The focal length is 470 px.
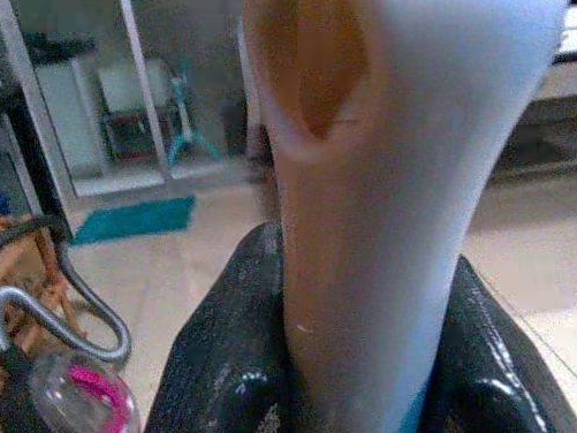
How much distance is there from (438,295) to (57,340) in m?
1.20

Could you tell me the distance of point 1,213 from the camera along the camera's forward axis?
1339 mm

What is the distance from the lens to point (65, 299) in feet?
3.94

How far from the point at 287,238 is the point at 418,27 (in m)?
0.03

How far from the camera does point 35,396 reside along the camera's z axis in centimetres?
85.8

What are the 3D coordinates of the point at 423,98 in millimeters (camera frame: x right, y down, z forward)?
(14, -12, 47)

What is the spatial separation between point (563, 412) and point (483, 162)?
1.26 inches

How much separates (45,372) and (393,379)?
0.99m

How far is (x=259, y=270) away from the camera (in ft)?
0.23

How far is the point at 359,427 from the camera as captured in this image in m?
0.06

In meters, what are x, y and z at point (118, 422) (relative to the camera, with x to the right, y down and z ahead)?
(-0.331, 0.400, 0.942)

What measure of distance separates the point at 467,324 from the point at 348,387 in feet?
0.06

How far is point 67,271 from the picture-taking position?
1384 millimetres

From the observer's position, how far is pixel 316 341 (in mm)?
58

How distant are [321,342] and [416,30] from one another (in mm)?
36

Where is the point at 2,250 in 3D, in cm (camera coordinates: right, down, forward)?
(-59.5, 7.0, 100.1)

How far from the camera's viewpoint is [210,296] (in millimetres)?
70

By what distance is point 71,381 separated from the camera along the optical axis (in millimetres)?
915
